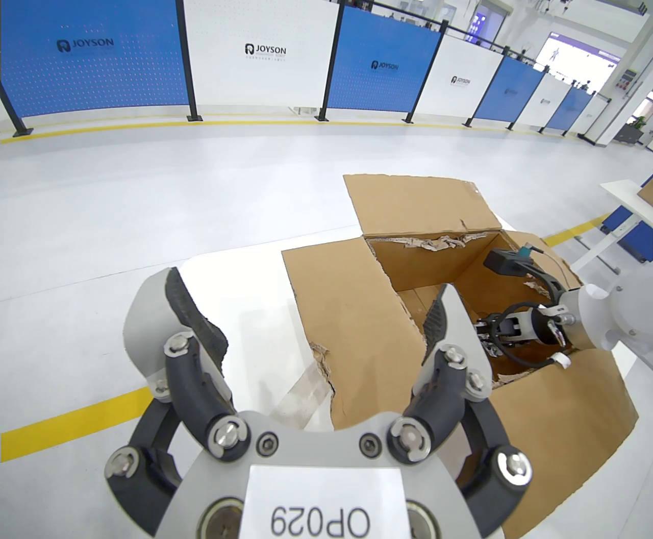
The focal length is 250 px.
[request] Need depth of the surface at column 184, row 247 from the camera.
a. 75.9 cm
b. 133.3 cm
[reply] b.
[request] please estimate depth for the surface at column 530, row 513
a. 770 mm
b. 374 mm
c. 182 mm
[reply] c.
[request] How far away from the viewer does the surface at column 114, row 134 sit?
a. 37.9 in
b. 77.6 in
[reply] b.
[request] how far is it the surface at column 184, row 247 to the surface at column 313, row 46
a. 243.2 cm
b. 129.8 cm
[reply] a.
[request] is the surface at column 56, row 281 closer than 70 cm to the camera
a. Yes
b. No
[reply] b.
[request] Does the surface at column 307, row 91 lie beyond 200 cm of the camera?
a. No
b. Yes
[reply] b.
